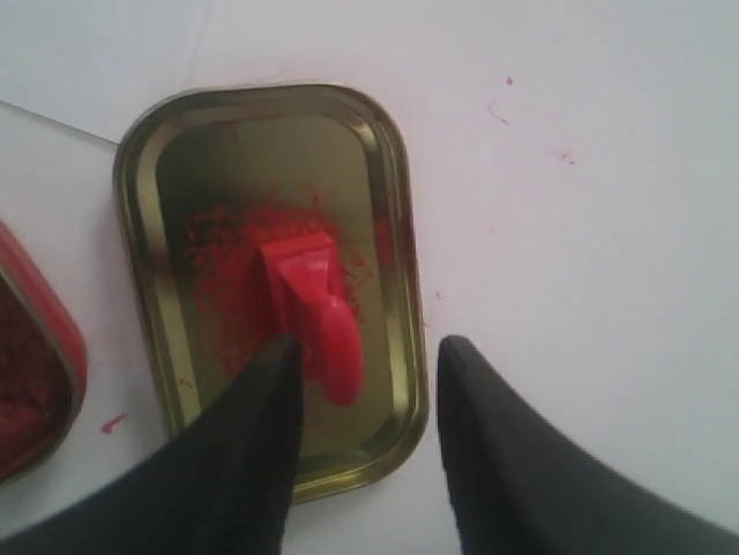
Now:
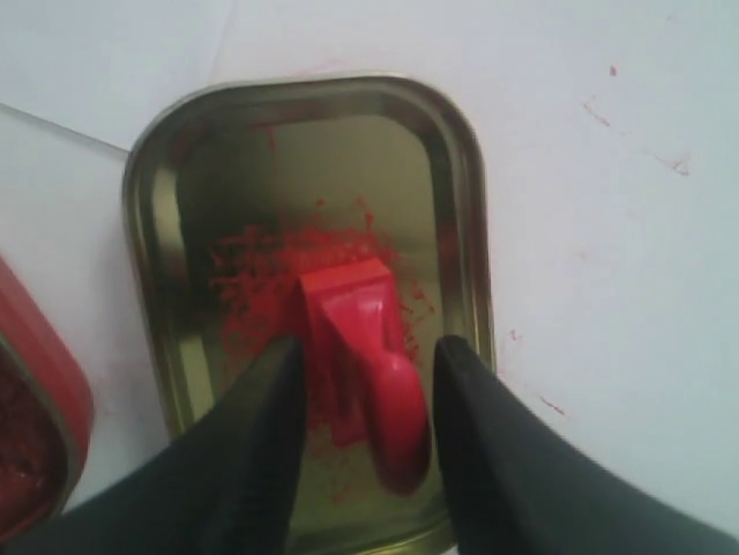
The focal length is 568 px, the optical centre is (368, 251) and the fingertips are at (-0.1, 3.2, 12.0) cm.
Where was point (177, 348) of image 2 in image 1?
[157, 305]
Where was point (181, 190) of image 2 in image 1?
[160, 175]
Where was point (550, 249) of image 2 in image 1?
[465, 225]
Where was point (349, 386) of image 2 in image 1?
[301, 332]
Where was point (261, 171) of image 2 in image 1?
[227, 160]
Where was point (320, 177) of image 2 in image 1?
[275, 165]
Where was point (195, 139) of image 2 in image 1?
[172, 133]
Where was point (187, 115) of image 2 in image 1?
[166, 114]
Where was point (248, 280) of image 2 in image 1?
[217, 249]
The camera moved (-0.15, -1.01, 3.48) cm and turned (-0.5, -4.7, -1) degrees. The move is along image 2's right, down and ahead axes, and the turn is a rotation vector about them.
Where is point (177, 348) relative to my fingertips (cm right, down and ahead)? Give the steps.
In image 1: (157, 305)
Lens distortion: small
Without the rotation = (157, 305) rotated by (0.5, 4.7, 1) degrees = (208, 295)
Disparity in y = 295 − 348 = -53 px
Pixels from centre = 295 − 251 = 44 px
Depth = (focal length × move down − pixels from centre × move ahead) ÷ disparity = (568 × (-1.01) − 44 × 3.48) ÷ (-53) = (-573.68 − 153.12) ÷ (-53) = -726.8 ÷ (-53) = 13.7 cm
Right of the camera = (x − centre x) × depth ÷ focal length = (177 − 368) × 13.7 ÷ 568 = -4.6 cm
Down from the camera = (y − centre y) × depth ÷ focal length = (348 − 251) × 13.7 ÷ 568 = 2.3 cm
Offset = (right, down, depth) − fingertips = (-4.6, 2.3, 13.7) − (-0.1, 3.2, 12.0) = (-4.5, -0.9, 1.7) cm
Between the fingers? no
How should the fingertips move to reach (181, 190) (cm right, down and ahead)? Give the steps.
In image 1: (160, 175)
Lens distortion: small
Without the rotation = (160, 175) rotated by (0.5, 4.7, 1) degrees = (213, 169)
Disparity in x = 213 − 181 = 32 px
Pixels from centre = 213 − 368 = -155 px
Depth = (focal length × move right − pixels from centre × move ahead) ÷ disparity = (568 × (-0.15) − (-155) × 3.48) ÷ 32 = (-85.2 − (-539.4)) ÷ 32 = 454.2 ÷ 32 = 14.2 cm
Right of the camera = (x − centre x) × depth ÷ focal length = (181 − 368) × 14.2 ÷ 568 = -4.7 cm
Down from the camera = (y − centre y) × depth ÷ focal length = (190 − 251) × 14.2 ÷ 568 = -1.5 cm
Offset = (right, down, depth) − fingertips = (-4.7, -1.5, 14.2) − (-0.1, 3.2, 12.0) = (-4.6, -4.7, 2.2) cm
Between the fingers? no
